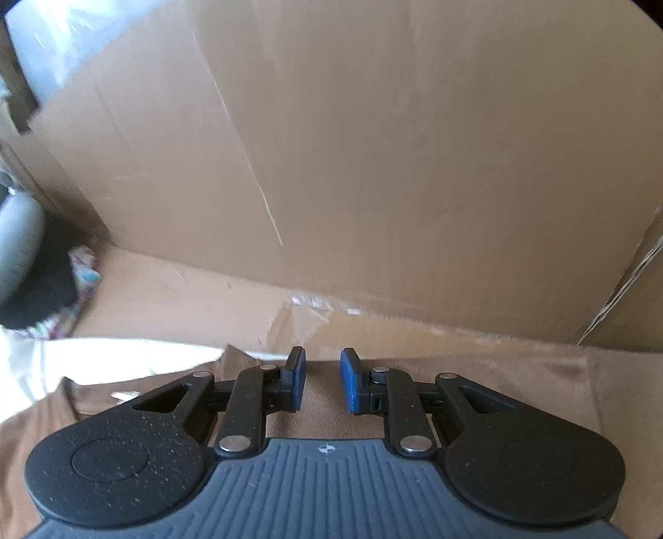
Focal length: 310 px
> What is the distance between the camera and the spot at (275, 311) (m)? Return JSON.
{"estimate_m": 0.216}
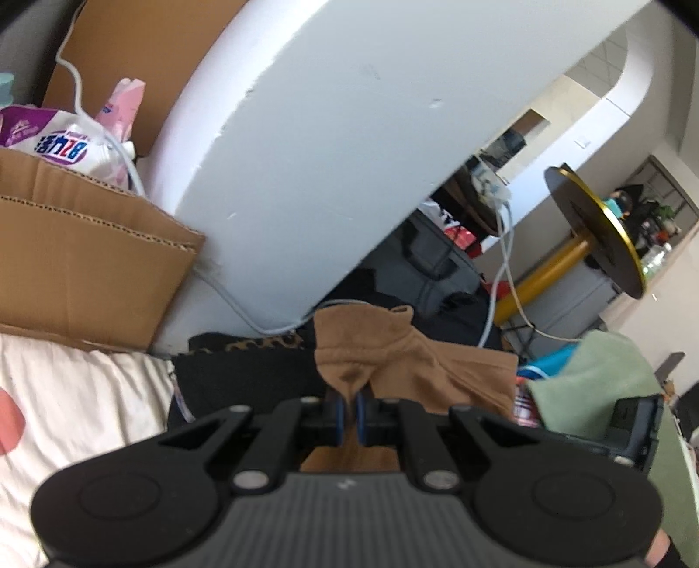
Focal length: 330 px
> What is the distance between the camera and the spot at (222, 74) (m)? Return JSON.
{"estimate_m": 0.241}
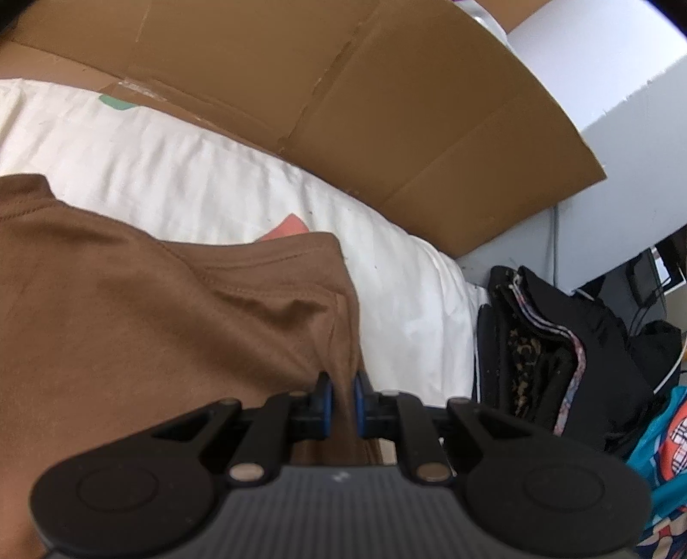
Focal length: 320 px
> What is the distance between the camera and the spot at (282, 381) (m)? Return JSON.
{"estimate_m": 0.156}
